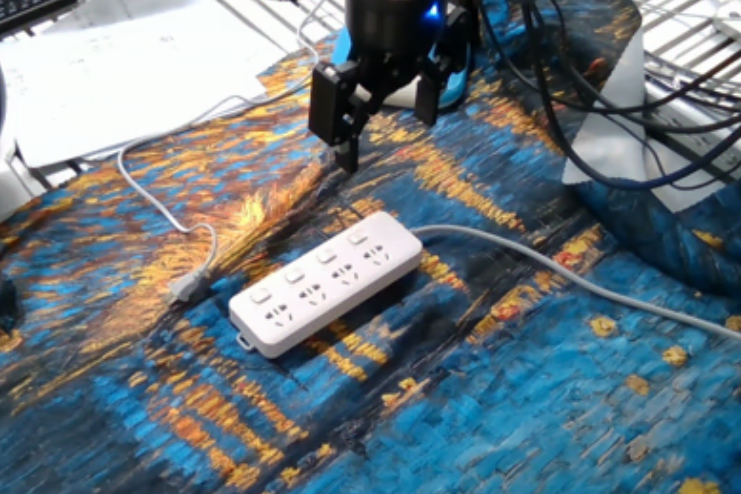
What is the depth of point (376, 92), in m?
0.66
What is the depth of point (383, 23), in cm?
61.4
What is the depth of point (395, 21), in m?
0.61
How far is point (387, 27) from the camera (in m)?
0.62
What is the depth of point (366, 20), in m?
0.62
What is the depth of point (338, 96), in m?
0.64
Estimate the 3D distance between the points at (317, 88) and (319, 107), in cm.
1.5
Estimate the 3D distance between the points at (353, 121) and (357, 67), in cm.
4.4
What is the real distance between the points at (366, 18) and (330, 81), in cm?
5.0
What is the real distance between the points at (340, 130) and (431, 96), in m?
0.11
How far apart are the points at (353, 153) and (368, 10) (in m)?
0.12
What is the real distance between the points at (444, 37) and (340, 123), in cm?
12.3
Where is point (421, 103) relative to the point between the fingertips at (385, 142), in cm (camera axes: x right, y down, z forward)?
3.1, -3.4, 0.6
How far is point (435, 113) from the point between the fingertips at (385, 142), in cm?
4.9
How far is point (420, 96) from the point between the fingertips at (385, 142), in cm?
4.9
